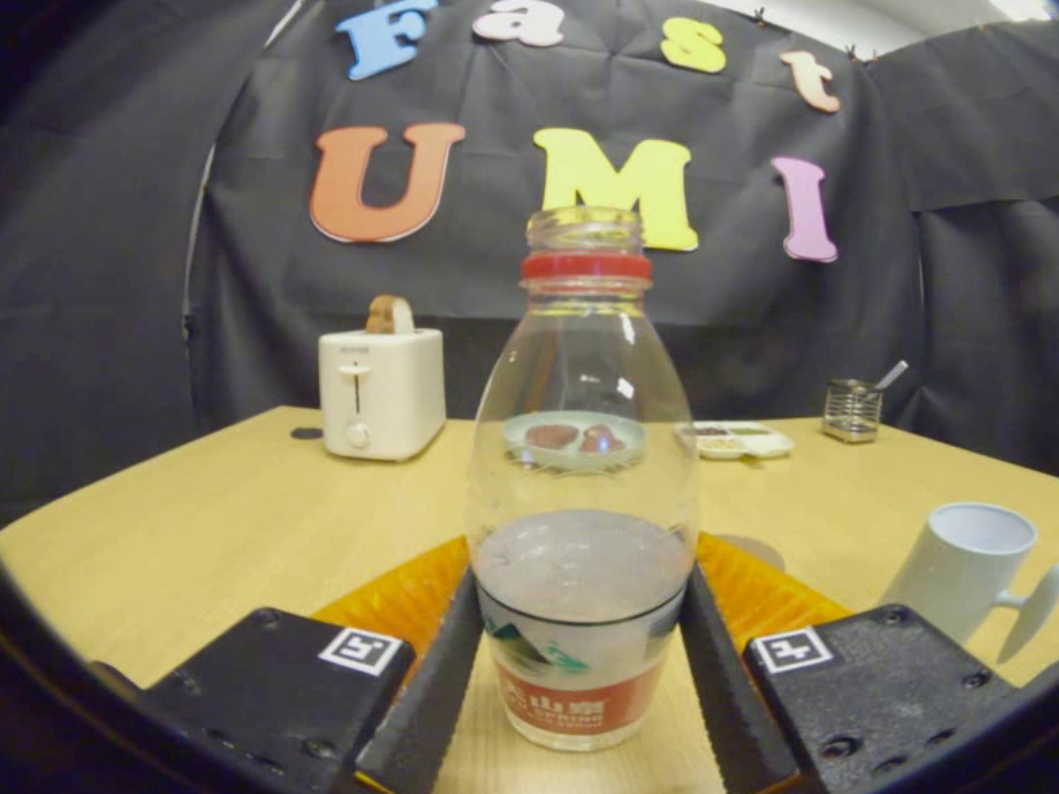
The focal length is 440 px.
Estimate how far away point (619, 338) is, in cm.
9.8
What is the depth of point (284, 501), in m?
0.330
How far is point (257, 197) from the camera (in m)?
0.658
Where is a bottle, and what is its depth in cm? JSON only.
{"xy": [583, 508], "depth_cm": 9.2}
